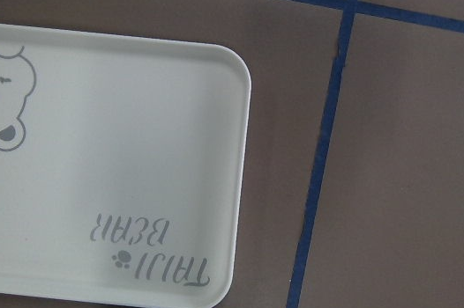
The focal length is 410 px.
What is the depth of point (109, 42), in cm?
34.2
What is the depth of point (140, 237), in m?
0.35
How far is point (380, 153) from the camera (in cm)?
35.0
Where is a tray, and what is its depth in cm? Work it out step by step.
Location: (110, 135)
Opposite edges: (89, 301), (115, 35)
Span in pixels = √((115 - 89)² + (301 - 35)²) = 267 px
Real span ≈ 22.5 cm
Distance from the camera = focal length × real span / span in pixels = 410 × 22.5 / 267 = 34.6 cm
